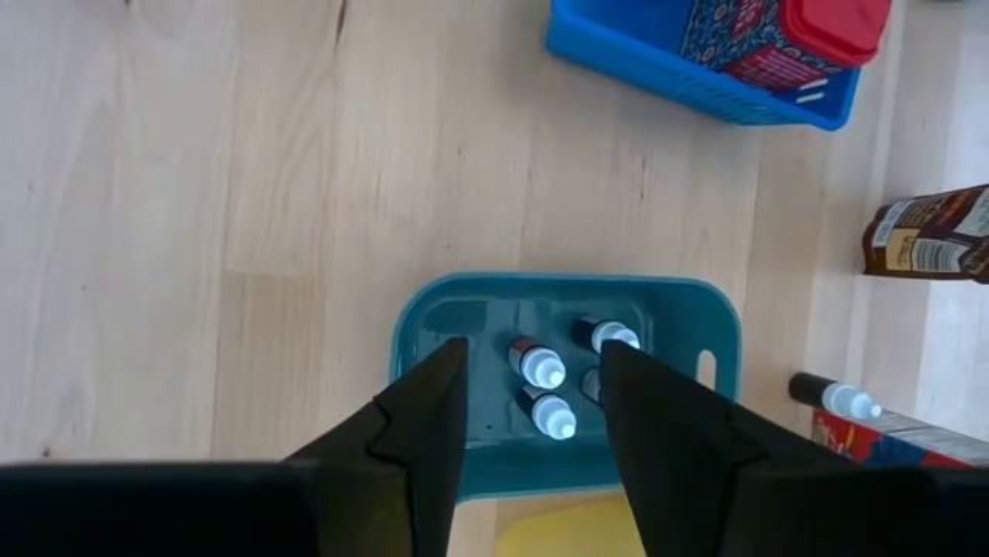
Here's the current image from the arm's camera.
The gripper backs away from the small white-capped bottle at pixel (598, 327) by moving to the left.
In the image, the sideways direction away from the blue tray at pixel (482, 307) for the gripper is right.
